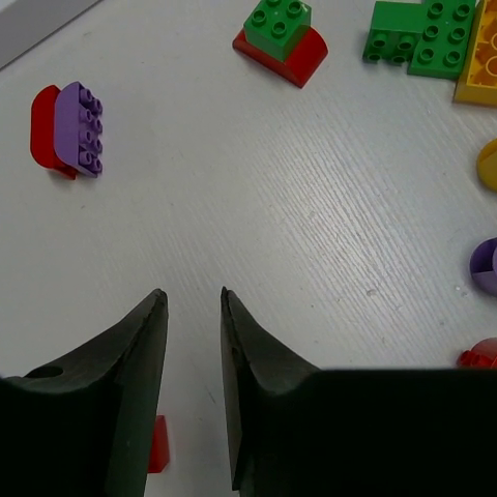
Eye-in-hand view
- From the wrist camera's view, if the gripper slides left, is it moving away from or toward the yellow brick seen at (494, 75)?
- Away from
- Where would you grab the yellow brick seen at (494, 75), its left or right side, to pull it in toward the middle of the image?
- Left
